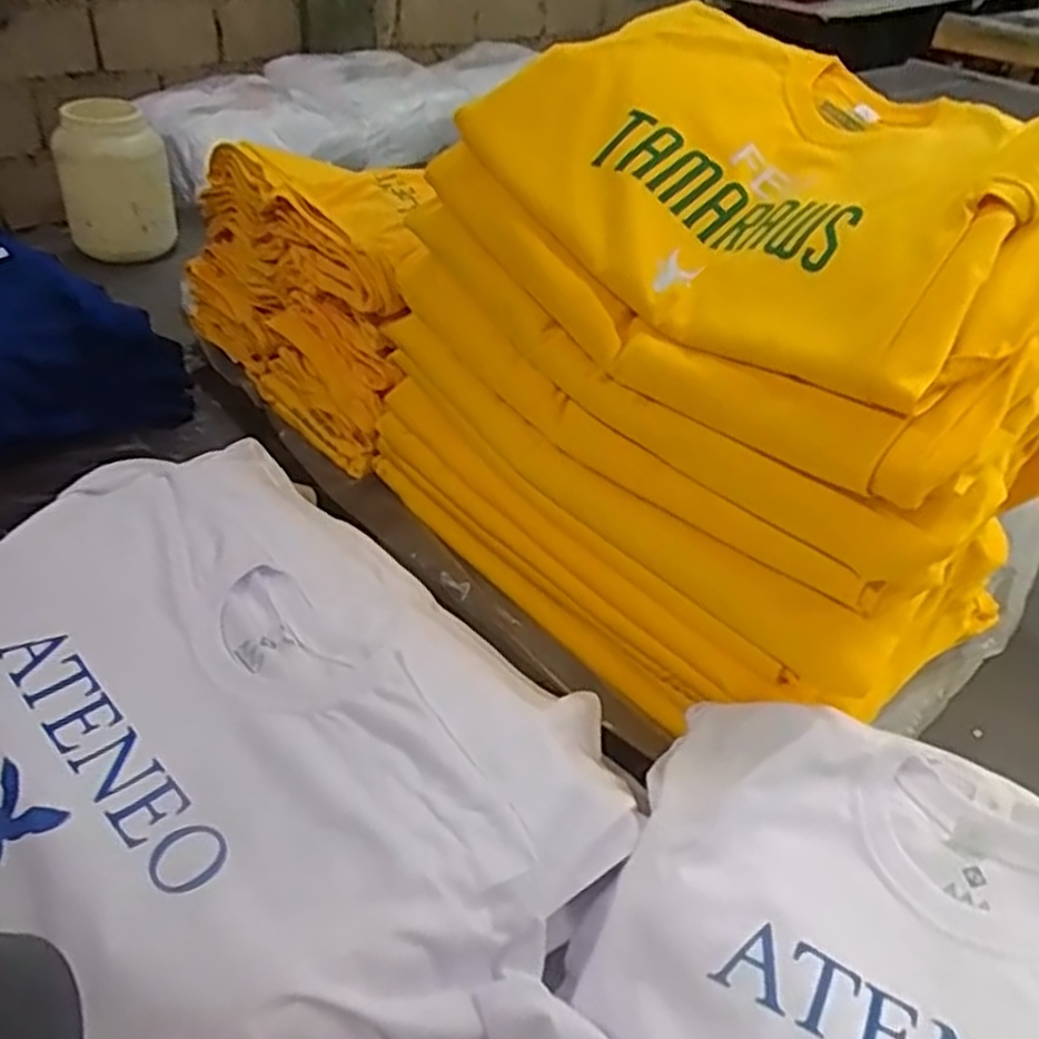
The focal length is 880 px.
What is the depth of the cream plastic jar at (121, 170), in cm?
139.7
